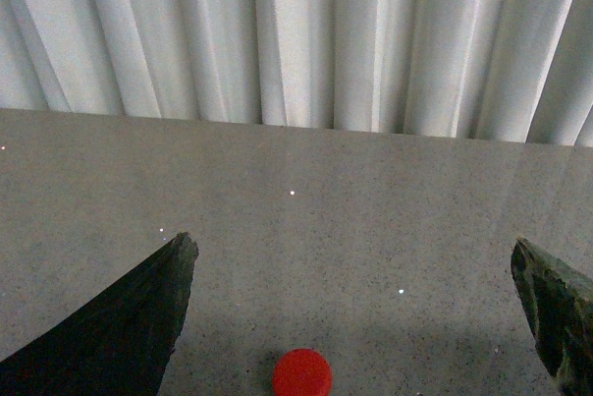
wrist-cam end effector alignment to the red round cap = Left 1.5 cm, then down 17.3 cm.
